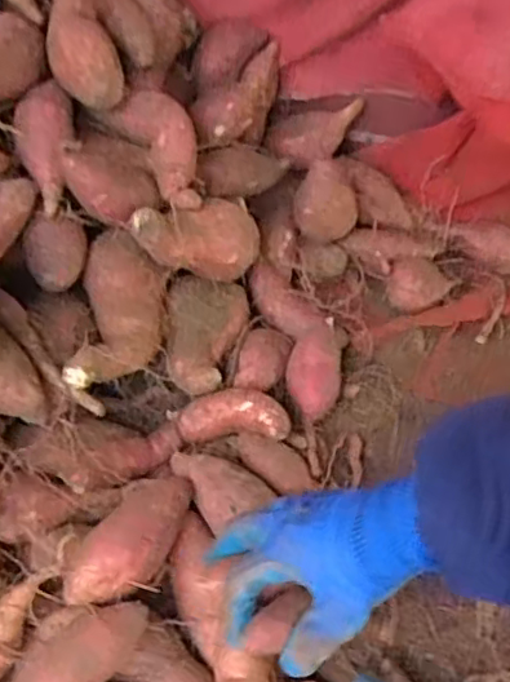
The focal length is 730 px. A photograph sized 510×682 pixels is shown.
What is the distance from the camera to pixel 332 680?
0.52 m

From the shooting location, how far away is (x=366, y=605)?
16.51 inches

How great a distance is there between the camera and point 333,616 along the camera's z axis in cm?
42.6

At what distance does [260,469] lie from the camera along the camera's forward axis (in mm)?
590

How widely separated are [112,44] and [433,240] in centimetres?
37.5

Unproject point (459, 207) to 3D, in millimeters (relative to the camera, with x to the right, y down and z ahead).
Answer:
(219, -142, 780)

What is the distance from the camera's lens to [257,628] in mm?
452

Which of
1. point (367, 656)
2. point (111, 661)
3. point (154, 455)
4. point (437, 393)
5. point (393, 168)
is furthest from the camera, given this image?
point (393, 168)

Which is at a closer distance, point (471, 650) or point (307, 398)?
point (471, 650)

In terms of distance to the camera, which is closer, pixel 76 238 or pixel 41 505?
pixel 41 505

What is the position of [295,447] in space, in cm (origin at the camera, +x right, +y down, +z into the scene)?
(3.4, 9.1, 61.0)

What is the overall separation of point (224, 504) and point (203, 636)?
0.10 m

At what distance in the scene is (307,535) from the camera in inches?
17.38

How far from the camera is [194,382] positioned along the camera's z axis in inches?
24.00

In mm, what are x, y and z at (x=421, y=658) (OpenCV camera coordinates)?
(124, 237, 522)

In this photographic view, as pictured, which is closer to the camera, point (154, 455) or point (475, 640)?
point (475, 640)

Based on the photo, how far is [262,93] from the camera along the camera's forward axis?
718mm

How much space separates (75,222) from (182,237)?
0.289 feet

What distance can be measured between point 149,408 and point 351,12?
408 mm

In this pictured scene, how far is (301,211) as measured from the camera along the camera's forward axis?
2.359 feet

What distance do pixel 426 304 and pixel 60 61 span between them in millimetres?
391

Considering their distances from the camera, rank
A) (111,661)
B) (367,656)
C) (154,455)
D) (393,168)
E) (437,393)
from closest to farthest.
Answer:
(111,661), (367,656), (154,455), (437,393), (393,168)

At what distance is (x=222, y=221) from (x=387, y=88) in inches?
9.57
